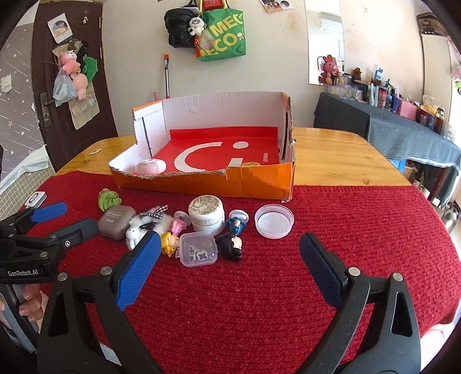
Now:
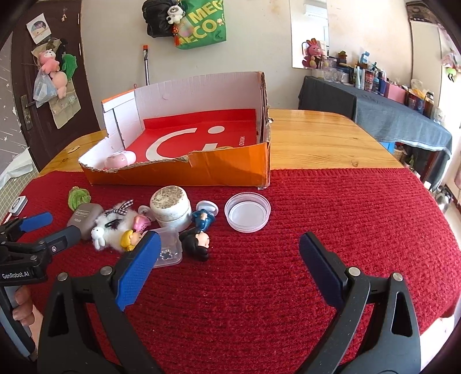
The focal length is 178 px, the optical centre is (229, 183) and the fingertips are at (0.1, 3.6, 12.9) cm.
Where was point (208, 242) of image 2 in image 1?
[241, 246]
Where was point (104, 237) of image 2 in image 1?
[139, 237]
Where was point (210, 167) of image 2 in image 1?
[243, 181]
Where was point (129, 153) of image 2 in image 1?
[160, 161]
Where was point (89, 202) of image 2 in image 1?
[119, 204]
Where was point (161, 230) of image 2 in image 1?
[196, 234]
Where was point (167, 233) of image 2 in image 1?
[203, 237]
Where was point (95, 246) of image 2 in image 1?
[129, 246]
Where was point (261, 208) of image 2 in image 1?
[285, 218]
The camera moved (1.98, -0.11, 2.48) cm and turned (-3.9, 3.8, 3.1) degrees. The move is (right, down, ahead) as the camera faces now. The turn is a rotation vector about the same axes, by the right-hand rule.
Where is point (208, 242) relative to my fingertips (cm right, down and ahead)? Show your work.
Same point in image 1: (241, 246)
Lens distortion: small
With the camera's turn undone = (241, 246) rotated by (3.9, -3.8, -3.1) degrees = (232, 232)
Parallax in x = 232 - 208 = 24 px
Pixels from centre = 232 - 229 = 3 px
Depth = (focal length * move right - pixels from centre * move ahead) / parallax = (178 * 1.98 - 3 * 2.48) / 24 = (352.44 - 7.44) / 24 = 345 / 24 = 14.4 cm
Right of the camera ~ -1.7 cm
Down from the camera ~ 5.0 cm
From the fingertips = (right, down, depth) - fingertips = (-1.7, 5.0, 14.4) - (0.1, 3.6, 12.9) = (-1.8, 1.4, 1.5) cm
If I closed now, would that point be between the fingertips? maybe
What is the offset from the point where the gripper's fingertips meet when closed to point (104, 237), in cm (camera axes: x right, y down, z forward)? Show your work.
Same point in image 1: (139, 237)
Lens distortion: too large to triangulate
Estimated depth ~ 13.5 cm
Right of the camera ~ -12.0 cm
Down from the camera ~ 5.2 cm
From the fingertips = (right, down, depth) - fingertips = (-12.0, 5.2, 13.5) - (0.1, 3.6, 12.9) = (-12.1, 1.6, 0.6) cm
If I closed now, would that point be between the fingertips? no
